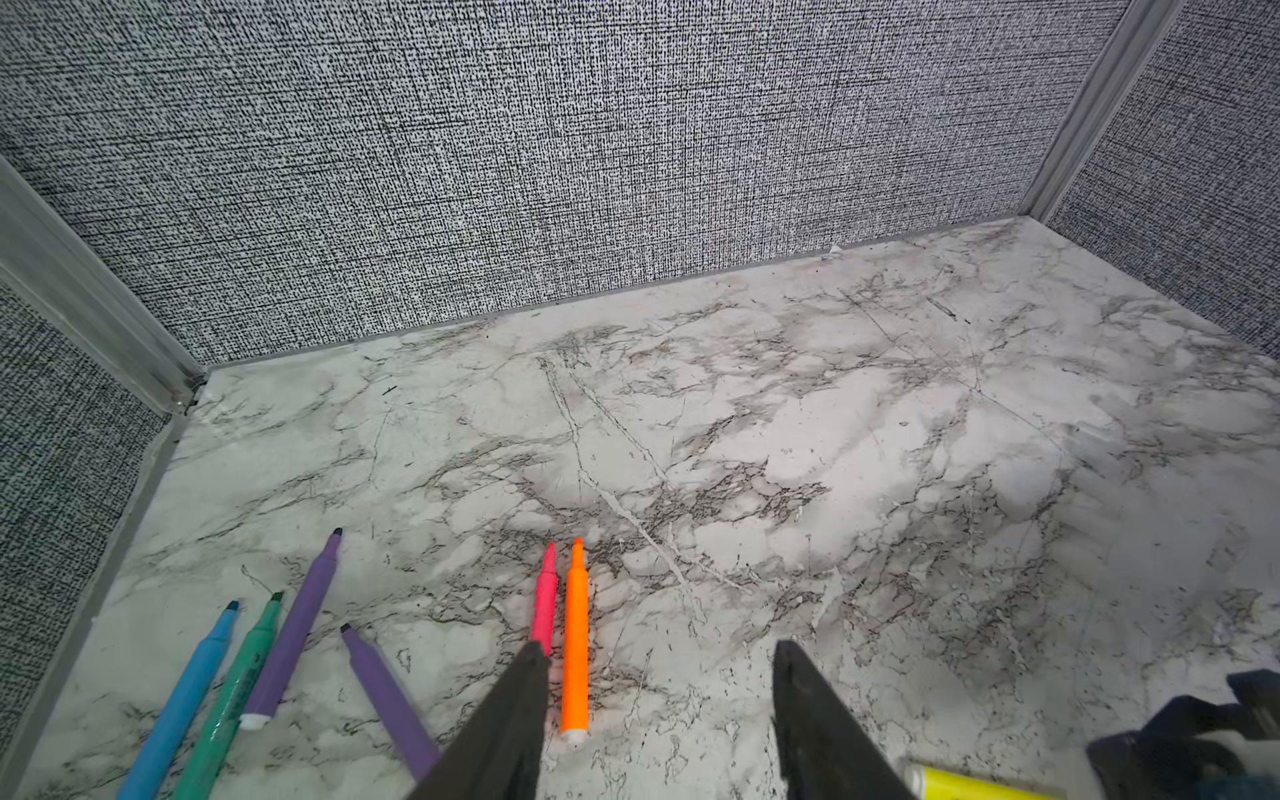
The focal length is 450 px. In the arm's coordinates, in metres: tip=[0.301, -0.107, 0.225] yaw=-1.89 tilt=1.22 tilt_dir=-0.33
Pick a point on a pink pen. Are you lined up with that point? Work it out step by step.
Pink pen: pixel (545, 603)
Going straight down, the gripper lands at: (651, 784)
Offset right in the picture ≈ -0.073 m
Offset up in the picture ≈ 0.091 m
Picture right, in the arm's axes = (cos(yaw), sin(yaw)) = (cos(-1.89), sin(-1.89)) = (-0.314, -0.949)
Picture up, in the arm's axes = (-sin(yaw), cos(yaw)) = (0.949, -0.314)
Move = offset right × picture right + offset up × picture up = -0.073 × (-0.314, -0.949) + 0.091 × (0.949, -0.314) = (0.109, 0.041) m
Target = tip + move = (0.301, -0.107) + (0.109, 0.041) = (0.410, -0.066) m
Distance to move = √(0.109² + 0.041²) = 0.116 m
Lined up (within 0.02 m)? 0.116 ≥ 0.02, so no
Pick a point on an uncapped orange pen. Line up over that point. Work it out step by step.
Uncapped orange pen: pixel (574, 644)
Going straight down, the gripper lands at: (651, 784)
Offset right in the picture ≈ -0.050 m
Offset up in the picture ≈ 0.066 m
Picture right, in the arm's axes = (cos(yaw), sin(yaw)) = (cos(-1.89), sin(-1.89)) = (-0.314, -0.949)
Picture up, in the arm's axes = (-sin(yaw), cos(yaw)) = (0.949, -0.314)
Move = offset right × picture right + offset up × picture up = -0.050 × (-0.314, -0.949) + 0.066 × (0.949, -0.314) = (0.078, 0.027) m
Target = tip + move = (0.301, -0.107) + (0.078, 0.027) = (0.379, -0.080) m
Distance to move = √(0.078² + 0.027²) = 0.083 m
Already lined up (within 0.02 m)? 0.083 ≥ 0.02, so no
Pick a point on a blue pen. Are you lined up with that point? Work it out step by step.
Blue pen: pixel (187, 693)
Going straight down, the gripper lands at: (651, 784)
Offset right in the picture ≈ -0.282 m
Offset up in the picture ≈ 0.042 m
Picture right, in the arm's axes = (cos(yaw), sin(yaw)) = (cos(-1.89), sin(-1.89)) = (-0.314, -0.949)
Picture up, in the arm's axes = (-sin(yaw), cos(yaw)) = (0.949, -0.314)
Move = offset right × picture right + offset up × picture up = -0.282 × (-0.314, -0.949) + 0.042 × (0.949, -0.314) = (0.128, 0.254) m
Target = tip + move = (0.301, -0.107) + (0.128, 0.254) = (0.429, 0.147) m
Distance to move = √(0.128² + 0.254²) = 0.284 m
Lined up (within 0.02 m)? 0.284 ≥ 0.02, so no
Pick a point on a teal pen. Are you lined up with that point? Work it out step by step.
Teal pen: pixel (239, 685)
Going straight down, the gripper lands at: (651, 784)
Offset right in the picture ≈ -0.254 m
Offset up in the picture ≈ 0.046 m
Picture right, in the arm's axes = (cos(yaw), sin(yaw)) = (cos(-1.89), sin(-1.89)) = (-0.314, -0.949)
Picture up, in the arm's axes = (-sin(yaw), cos(yaw)) = (0.949, -0.314)
Move = offset right × picture right + offset up × picture up = -0.254 × (-0.314, -0.949) + 0.046 × (0.949, -0.314) = (0.123, 0.227) m
Target = tip + move = (0.301, -0.107) + (0.123, 0.227) = (0.424, 0.120) m
Distance to move = √(0.123² + 0.227²) = 0.258 m
Lined up (within 0.02 m)? 0.258 ≥ 0.02, so no
